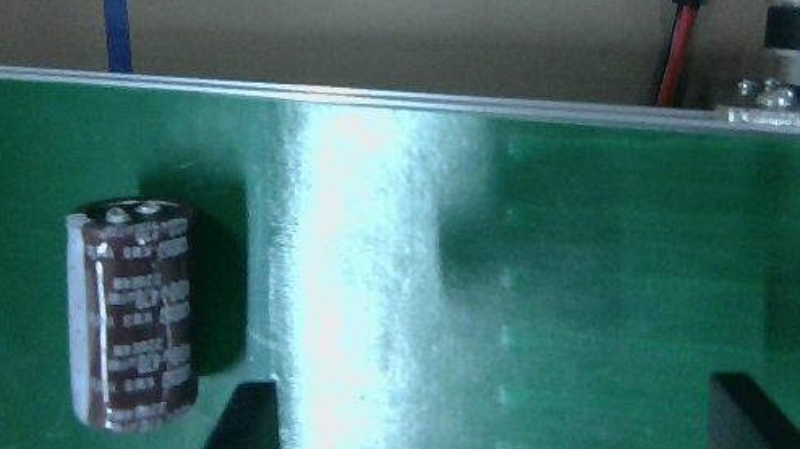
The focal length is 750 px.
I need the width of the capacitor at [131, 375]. 3.0 centimeters
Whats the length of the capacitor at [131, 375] 6.0 centimeters
